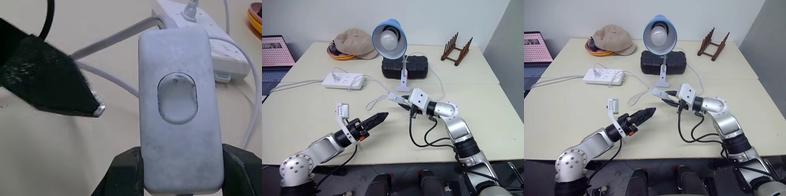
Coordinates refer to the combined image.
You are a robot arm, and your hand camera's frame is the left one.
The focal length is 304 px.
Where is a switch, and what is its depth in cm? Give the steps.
Position in the image: (174, 109)
Opposite edges: (177, 73), (177, 124)
Apparent span = 124 - 73 = 51 px
True span ≈ 1.6 cm
Depth = focal length * true span / apparent span = 304 * 1.6 / 51 = 9.5 cm
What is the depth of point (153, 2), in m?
0.52
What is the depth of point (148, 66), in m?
0.10
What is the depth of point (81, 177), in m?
0.21
